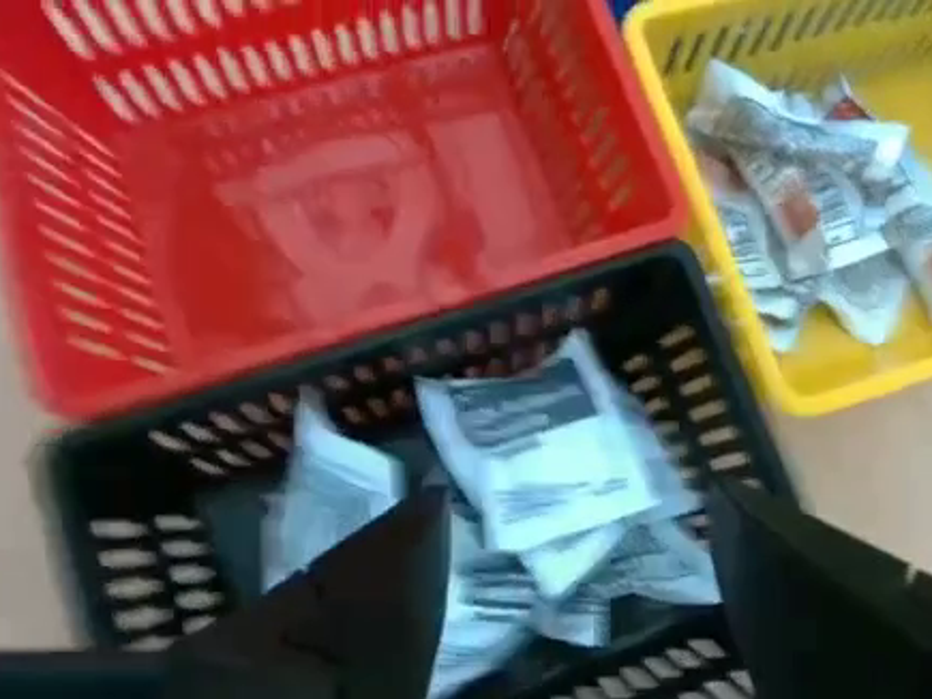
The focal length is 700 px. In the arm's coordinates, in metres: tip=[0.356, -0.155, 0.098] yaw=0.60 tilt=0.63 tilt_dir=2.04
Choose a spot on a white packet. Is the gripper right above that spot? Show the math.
White packet: at (530, 432)
Where the gripper would land: (527, 534)
Error right in the image ≈ 0.001 m
Error up in the image ≈ 0.026 m
Image right, in the arm's axes = (cos(yaw), sin(yaw)) = (cos(0.60), sin(0.60)) = (0.825, 0.565)
Image up, in the arm's axes = (-sin(yaw), cos(yaw)) = (-0.565, 0.825)
Move = error right × image right + error up × image up = 0.001 × (0.825, 0.565) + 0.026 × (-0.565, 0.825) = (-0.014, 0.022) m
Goal = tip + move = (0.356, -0.155) + (-0.014, 0.022) = (0.342, -0.133) m
Distance to move = √((-0.014)² + 0.022²) = 0.026 m
Lined up (within 0.02 m)? 0.026 ≥ 0.02, so no
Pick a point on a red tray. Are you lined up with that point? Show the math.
Red tray: at (290, 170)
Where the gripper would land: (527, 534)
Error right in the image ≈ -0.071 m
Error up in the image ≈ 0.112 m
Image right, in the arm's axes = (cos(yaw), sin(yaw)) = (cos(0.60), sin(0.60)) = (0.825, 0.565)
Image up, in the arm's axes = (-sin(yaw), cos(yaw)) = (-0.565, 0.825)
Move = error right × image right + error up × image up = -0.071 × (0.825, 0.565) + 0.112 × (-0.565, 0.825) = (-0.122, 0.052) m
Goal = tip + move = (0.356, -0.155) + (-0.122, 0.052) = (0.234, -0.103) m
Distance to move = √((-0.122)² + 0.052²) = 0.133 m
Lined up (within 0.02 m)? 0.133 ≥ 0.02, so no
